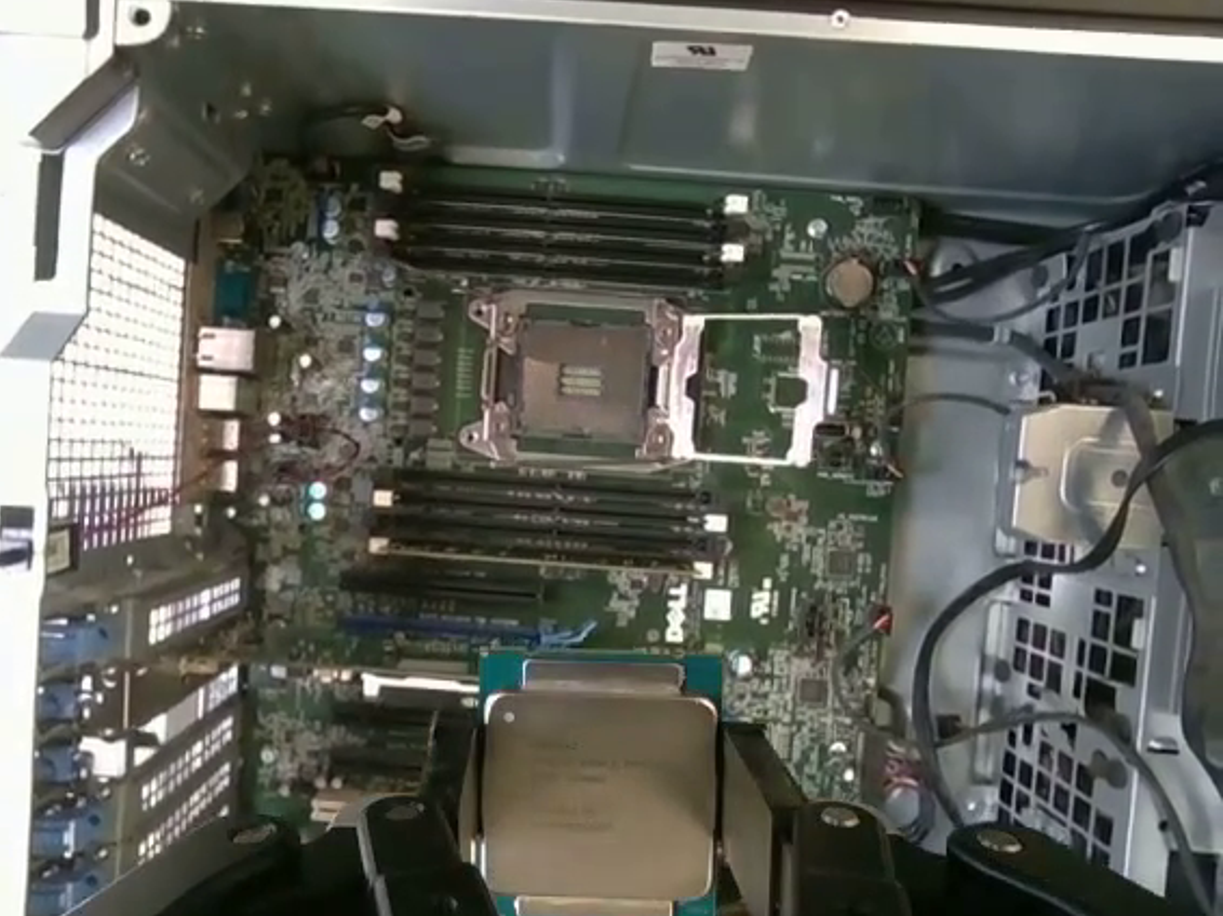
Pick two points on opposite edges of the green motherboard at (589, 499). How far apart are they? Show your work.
Real size ≈ 28.7 cm
Opposite edges: (250, 487), (891, 511)
Size in the image = √((891 - 250)² + (511 - 487)²) = 641 px
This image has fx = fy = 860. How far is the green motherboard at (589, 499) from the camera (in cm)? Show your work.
Distance from the camera = focal length · real size / size in the image = 860 · 28.7 / 641 = 38.5 cm
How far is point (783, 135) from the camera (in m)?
0.324
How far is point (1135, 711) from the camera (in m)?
0.306
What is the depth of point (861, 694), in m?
0.386
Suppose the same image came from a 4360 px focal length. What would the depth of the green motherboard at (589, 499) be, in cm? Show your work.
Distance from the camera = focal length · real size / size in the image = 4360 · 28.7 / 641 = 195.2 cm
